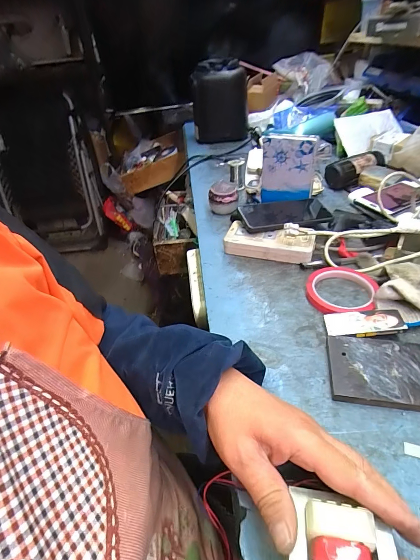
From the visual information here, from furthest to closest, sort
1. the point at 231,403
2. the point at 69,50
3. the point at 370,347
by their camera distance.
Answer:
the point at 69,50 → the point at 370,347 → the point at 231,403

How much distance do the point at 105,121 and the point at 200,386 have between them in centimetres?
221.6

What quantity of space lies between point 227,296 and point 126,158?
132.0 centimetres

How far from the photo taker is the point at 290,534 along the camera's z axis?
0.203 metres

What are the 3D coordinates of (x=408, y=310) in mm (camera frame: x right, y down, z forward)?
(255, 39, 399)

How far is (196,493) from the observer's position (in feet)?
1.072

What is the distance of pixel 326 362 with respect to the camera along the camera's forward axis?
36.6cm

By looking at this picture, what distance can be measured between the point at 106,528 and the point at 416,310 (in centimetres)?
40.2

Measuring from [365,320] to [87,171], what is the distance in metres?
1.916

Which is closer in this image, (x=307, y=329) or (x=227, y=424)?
(x=227, y=424)

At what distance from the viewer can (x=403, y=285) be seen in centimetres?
39.5

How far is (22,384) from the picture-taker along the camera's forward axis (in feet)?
0.561

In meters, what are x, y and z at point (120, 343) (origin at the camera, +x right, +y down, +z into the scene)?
(-0.093, 0.066, 0.323)

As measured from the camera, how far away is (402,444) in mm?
292

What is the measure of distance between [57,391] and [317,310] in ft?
1.126

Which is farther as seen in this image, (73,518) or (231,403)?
(231,403)

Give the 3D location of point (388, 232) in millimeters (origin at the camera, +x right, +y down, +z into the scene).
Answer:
(285, -77, 498)

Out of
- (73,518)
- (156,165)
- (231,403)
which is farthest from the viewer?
(156,165)

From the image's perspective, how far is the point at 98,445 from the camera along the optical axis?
0.650 ft

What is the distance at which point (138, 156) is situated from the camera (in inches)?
59.18

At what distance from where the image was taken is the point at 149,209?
210.6 centimetres

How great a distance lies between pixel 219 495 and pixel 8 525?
0.324 metres
